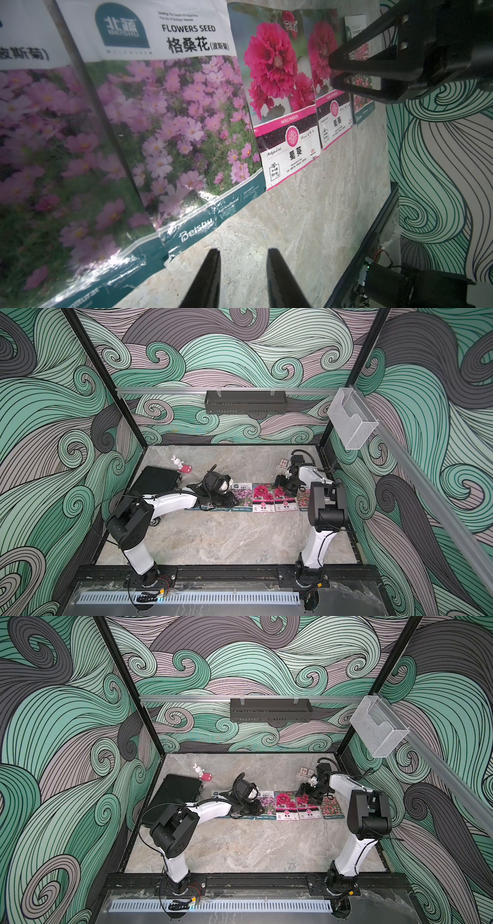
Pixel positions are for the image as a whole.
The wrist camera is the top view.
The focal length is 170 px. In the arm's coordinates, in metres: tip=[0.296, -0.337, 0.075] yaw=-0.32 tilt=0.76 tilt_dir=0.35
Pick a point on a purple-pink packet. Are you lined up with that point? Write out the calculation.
Purple-pink packet: at (170, 120)
Where the gripper would land, going straight down: (200, 221)
Offset right in the image ≈ -0.023 m
Offset up in the image ≈ 0.075 m
Image right, in the arm's axes = (cos(yaw), sin(yaw)) = (cos(-0.32), sin(-0.32)) = (0.949, -0.315)
Image up, in the arm's axes = (-sin(yaw), cos(yaw)) = (0.315, 0.949)
Move = offset right · image right + offset up · image up = -0.023 · (0.949, -0.315) + 0.075 · (0.315, 0.949) = (0.002, 0.078) m
New position = tip + move = (0.296, -0.337) + (0.002, 0.078) = (0.298, -0.259) m
Distance to move = √(0.002² + 0.078²) = 0.078 m
Lined up (within 0.02 m)? 0.078 ≥ 0.02, so no
